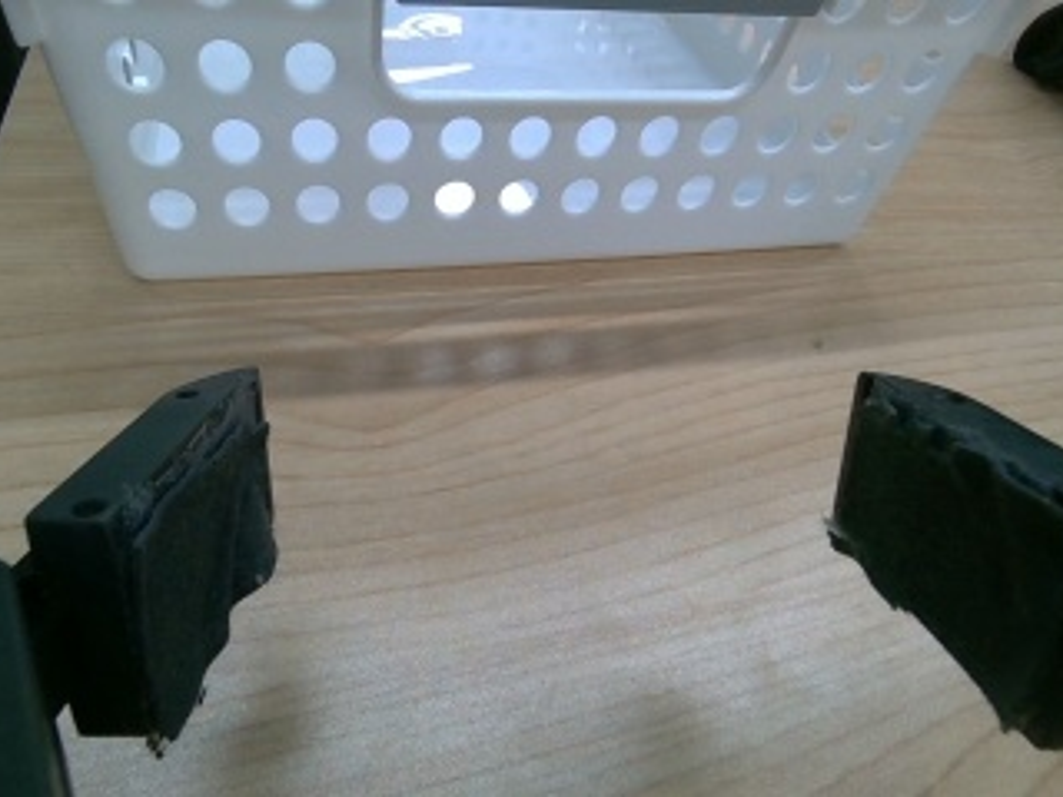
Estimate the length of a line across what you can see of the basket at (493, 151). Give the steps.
Actual span ≈ 18.9 cm
Opposite edges: (81, 139), (915, 139)
Span in the image = 915 - 81 = 834 px
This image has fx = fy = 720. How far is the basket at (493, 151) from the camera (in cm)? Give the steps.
Distance = focal length × actual span / span in the image = 720 × 18.9 / 834 = 16.3 cm
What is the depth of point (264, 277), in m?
0.17
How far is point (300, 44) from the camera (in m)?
0.13
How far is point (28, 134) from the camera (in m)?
0.20
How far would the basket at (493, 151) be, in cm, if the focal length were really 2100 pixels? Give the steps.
Distance = focal length × actual span / span in the image = 2100 × 18.9 / 834 = 47.6 cm
